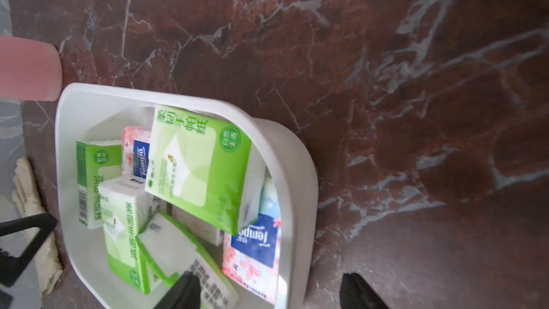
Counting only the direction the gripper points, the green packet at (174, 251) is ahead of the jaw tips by 1.7 in.
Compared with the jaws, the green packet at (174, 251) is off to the left.
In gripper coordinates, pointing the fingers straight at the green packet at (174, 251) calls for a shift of 2.4 in to the left and 1.3 in down.
